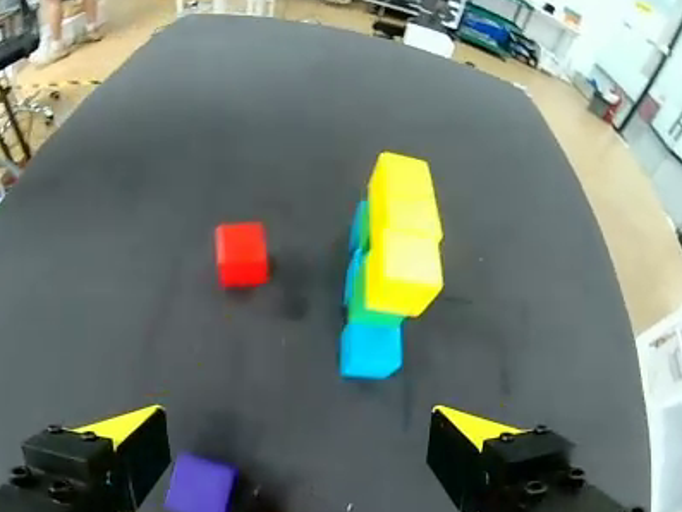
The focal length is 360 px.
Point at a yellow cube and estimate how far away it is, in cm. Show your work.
Position in the image: (406, 262)
Edge pixels: (402, 315), (406, 234)
Size in pixels = √((406 - 402)² + (315 - 234)²) = 81 px
Physical size ≈ 4.1 cm
Depth = focal length × physical size / size in pixels = 360 × 4.1 / 81 = 18.2 cm
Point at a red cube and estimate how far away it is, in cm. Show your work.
Position in the image: (241, 241)
Edge pixels: (239, 224), (244, 286)
Size in pixels = √((244 - 239)² + (286 - 224)²) = 62 px
Physical size ≈ 4.1 cm
Depth = focal length × physical size / size in pixels = 360 × 4.1 / 62 = 23.8 cm
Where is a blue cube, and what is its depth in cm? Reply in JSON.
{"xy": [371, 349], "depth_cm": 20.6}
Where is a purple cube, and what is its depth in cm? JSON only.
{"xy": [200, 490], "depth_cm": 15.1}
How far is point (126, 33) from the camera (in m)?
2.031
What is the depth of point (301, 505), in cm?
18.0
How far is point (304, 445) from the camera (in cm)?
19.9
